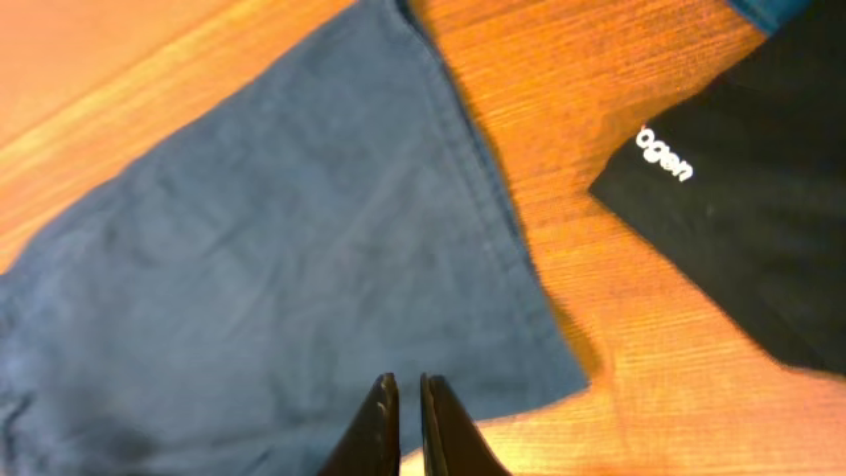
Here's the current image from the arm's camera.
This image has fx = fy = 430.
Prompt: Is the gripper going to be short of the fabric seen at (292, 262) even after moving 100 millimeters in the direction it points?
Response: yep

Prompt: Which side of the fingers is the fabric seen at (292, 262) on, and how far over?
Response: 81 millimeters to the left

